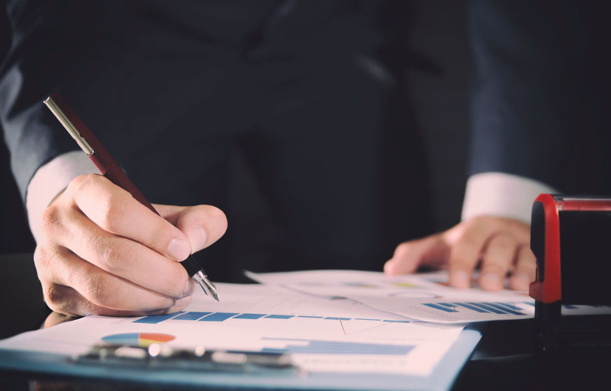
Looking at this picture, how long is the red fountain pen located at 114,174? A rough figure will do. around 130 mm
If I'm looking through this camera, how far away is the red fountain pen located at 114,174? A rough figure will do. around 284 mm
